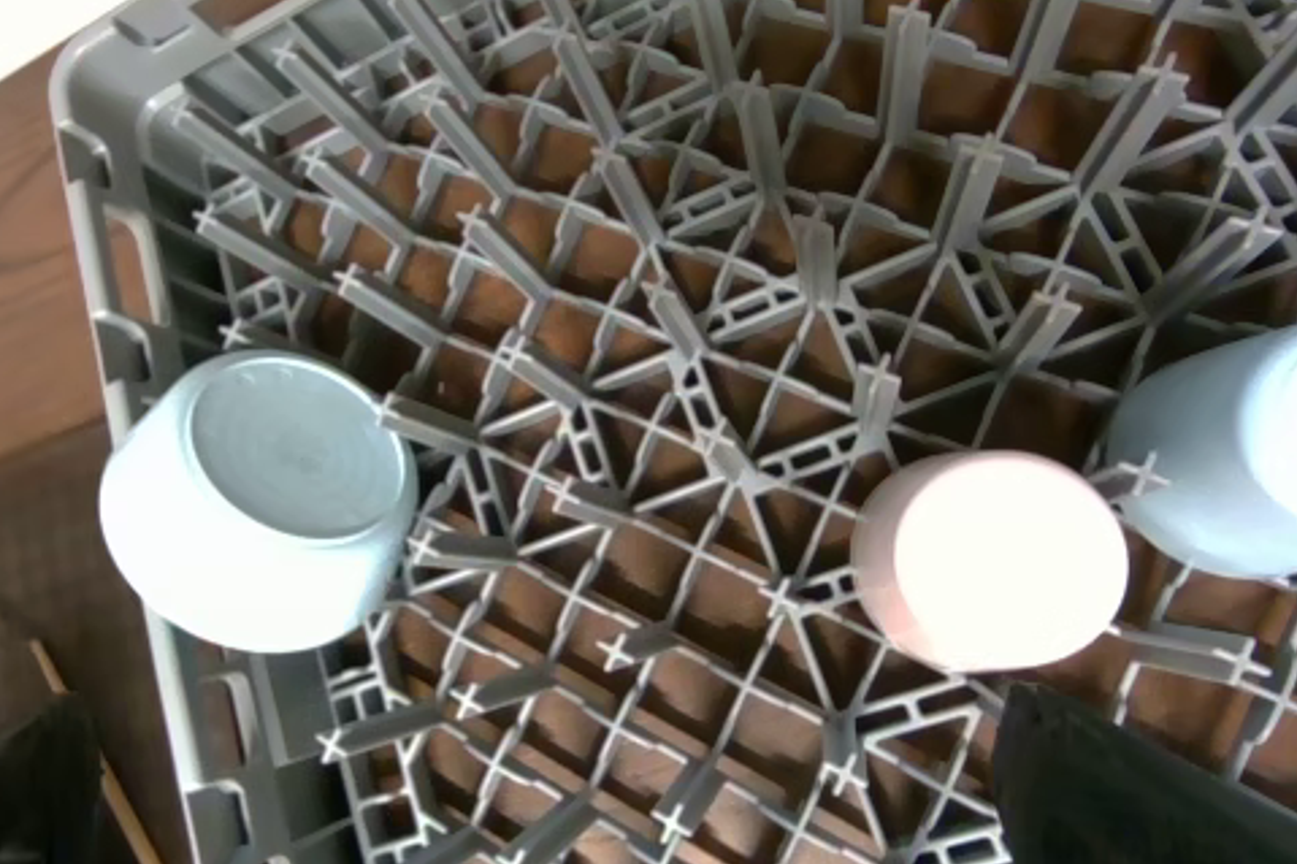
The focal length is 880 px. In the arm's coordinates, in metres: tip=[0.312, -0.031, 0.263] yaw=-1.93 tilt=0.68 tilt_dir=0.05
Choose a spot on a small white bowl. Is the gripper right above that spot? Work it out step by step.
Small white bowl: pixel (255, 497)
Spot straight below the gripper: (764, 656)
Error right in the picture ≈ -0.155 m
Error up in the picture ≈ 0.054 m
Picture right, in the arm's axes = (cos(yaw), sin(yaw)) = (cos(-1.93), sin(-1.93)) = (-0.352, -0.936)
Picture up, in the arm's axes = (-sin(yaw), cos(yaw)) = (0.936, -0.352)
Move = error right · picture right + error up · picture up = -0.155 · (-0.352, -0.936) + 0.054 · (0.936, -0.352) = (0.105, 0.126) m
New position = tip + move = (0.312, -0.031) + (0.105, 0.126) = (0.417, 0.095) m
Distance to move = √(0.105² + 0.126²) = 0.164 m
Lined up (within 0.02 m)? 0.164 ≥ 0.02, so no
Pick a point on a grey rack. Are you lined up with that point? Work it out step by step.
Grey rack: pixel (737, 231)
Spot straight below the gripper: (764, 656)
Error right in the picture ≈ -0.004 m
Error up in the picture ≈ 0.175 m
Picture right, in the arm's axes = (cos(yaw), sin(yaw)) = (cos(-1.93), sin(-1.93)) = (-0.352, -0.936)
Picture up, in the arm's axes = (-sin(yaw), cos(yaw)) = (0.936, -0.352)
Move = error right · picture right + error up · picture up = -0.004 · (-0.352, -0.936) + 0.175 · (0.936, -0.352) = (0.165, -0.058) m
New position = tip + move = (0.312, -0.031) + (0.165, -0.058) = (0.477, -0.089) m
Distance to move = √(0.165² + (-0.058)²) = 0.175 m
Lined up (within 0.02 m)? 0.175 ≥ 0.02, so no
